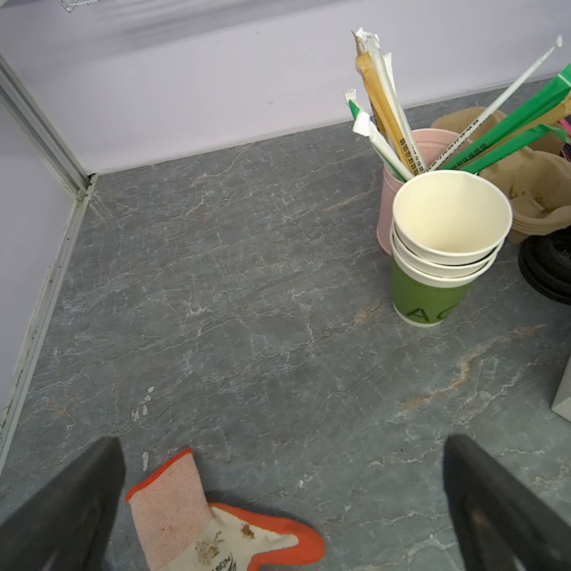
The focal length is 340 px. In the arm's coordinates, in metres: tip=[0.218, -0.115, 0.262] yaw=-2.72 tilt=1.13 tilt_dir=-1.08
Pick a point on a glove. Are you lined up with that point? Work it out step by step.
Glove: pixel (194, 534)
Spot straight below the gripper: (314, 515)
Offset right in the picture ≈ -0.101 m
Offset up in the picture ≈ -0.014 m
Picture right, in the arm's axes = (cos(yaw), sin(yaw)) = (cos(-2.72), sin(-2.72)) = (-0.912, -0.409)
Picture up, in the arm's axes = (-sin(yaw), cos(yaw)) = (0.409, -0.912)
Move = offset right × picture right + offset up × picture up = -0.101 × (-0.912, -0.409) + (-0.014) × (0.409, -0.912) = (0.086, 0.054) m
New position = tip + move = (0.218, -0.115) + (0.086, 0.054) = (0.304, -0.061) m
Distance to move = √(0.086² + 0.054²) = 0.102 m
Lined up (within 0.02 m)? 0.102 ≥ 0.02, so no
